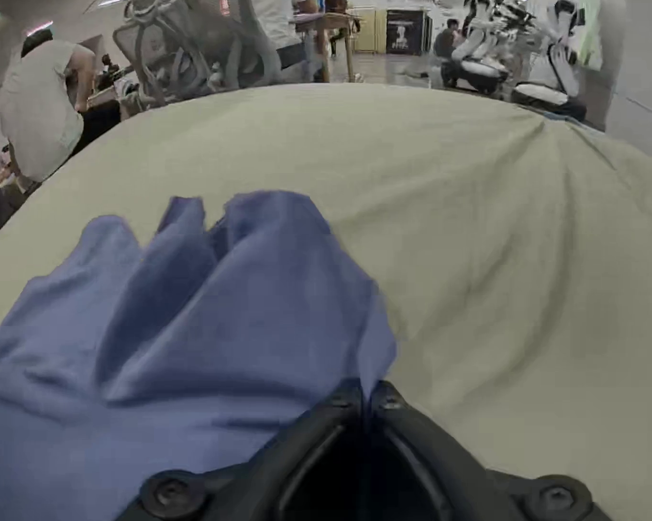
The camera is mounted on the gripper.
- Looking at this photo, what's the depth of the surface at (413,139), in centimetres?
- 30.0 centimetres
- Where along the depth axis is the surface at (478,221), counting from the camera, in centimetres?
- 18.3 centimetres
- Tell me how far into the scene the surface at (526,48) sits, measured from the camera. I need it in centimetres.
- 181.5 centimetres
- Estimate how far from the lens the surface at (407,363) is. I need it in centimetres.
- 12.0 centimetres
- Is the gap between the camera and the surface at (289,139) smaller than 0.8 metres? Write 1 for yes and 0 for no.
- 1
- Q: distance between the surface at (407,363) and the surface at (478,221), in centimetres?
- 12.8 centimetres
